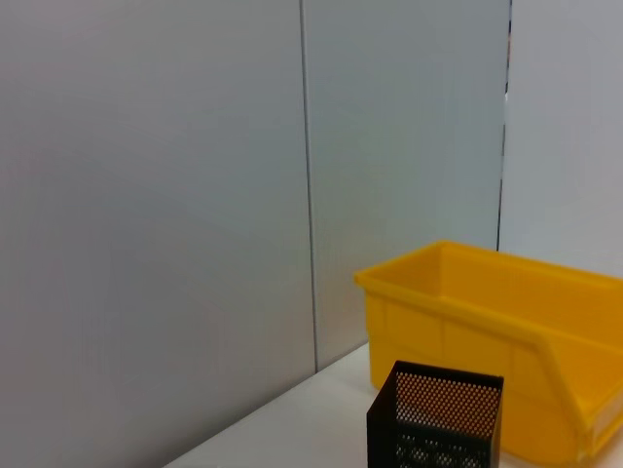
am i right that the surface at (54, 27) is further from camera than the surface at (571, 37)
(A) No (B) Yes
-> (A) No
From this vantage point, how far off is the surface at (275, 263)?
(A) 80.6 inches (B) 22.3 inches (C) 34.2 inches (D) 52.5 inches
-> (B) 22.3 inches
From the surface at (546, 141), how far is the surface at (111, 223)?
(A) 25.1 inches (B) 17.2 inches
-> (A) 25.1 inches
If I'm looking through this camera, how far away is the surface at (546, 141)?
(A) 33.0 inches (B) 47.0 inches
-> (A) 33.0 inches
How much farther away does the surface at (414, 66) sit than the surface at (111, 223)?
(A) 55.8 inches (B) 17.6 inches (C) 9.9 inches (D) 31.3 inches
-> (C) 9.9 inches
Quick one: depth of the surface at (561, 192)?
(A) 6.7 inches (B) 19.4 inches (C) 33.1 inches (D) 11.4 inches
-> (C) 33.1 inches
